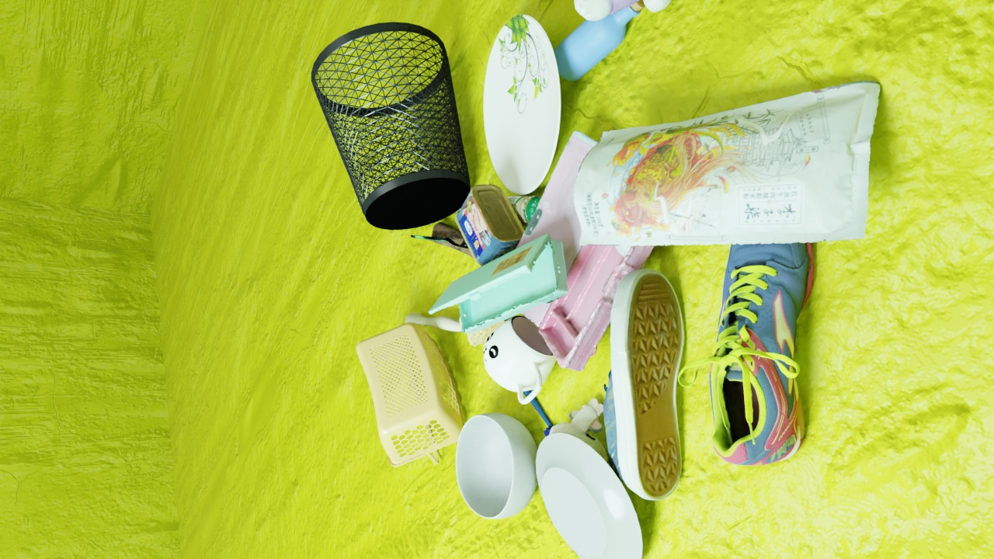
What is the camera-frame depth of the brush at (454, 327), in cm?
107.8
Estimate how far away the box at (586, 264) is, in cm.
82.5
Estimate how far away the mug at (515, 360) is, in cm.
88.3
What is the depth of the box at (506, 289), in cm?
85.1
